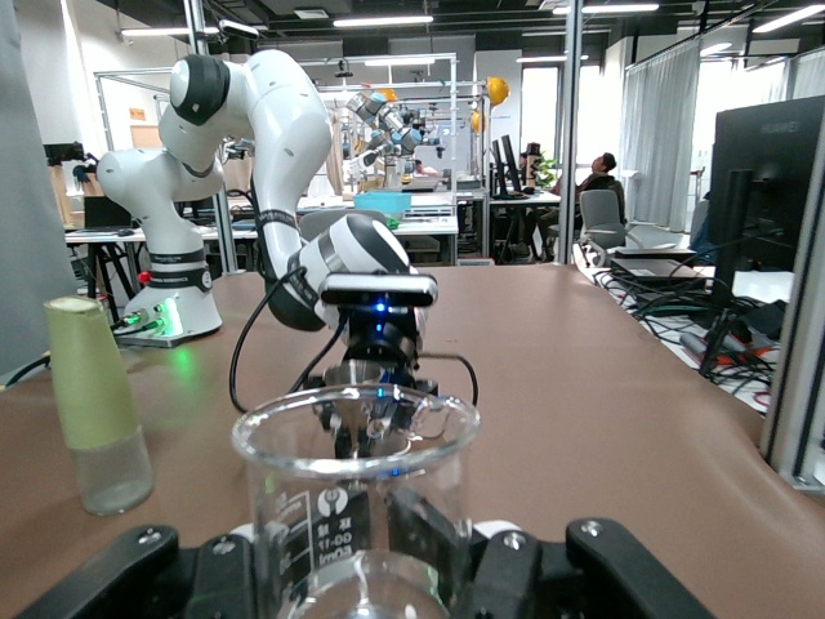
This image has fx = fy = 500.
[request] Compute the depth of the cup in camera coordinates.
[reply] Maybe 0.105 m.
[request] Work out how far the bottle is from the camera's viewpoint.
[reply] Around 0.505 m.
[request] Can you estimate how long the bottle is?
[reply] Approximately 0.240 m.
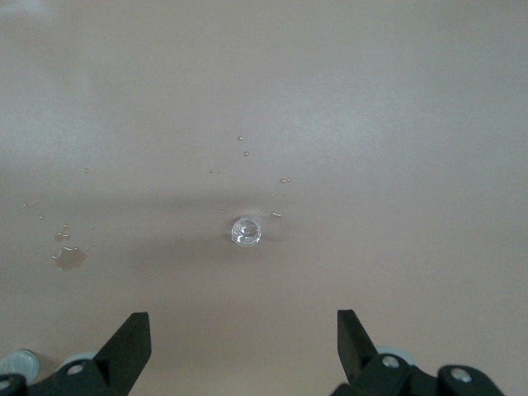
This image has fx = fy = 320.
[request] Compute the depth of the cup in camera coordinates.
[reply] Maybe 0.616 m.
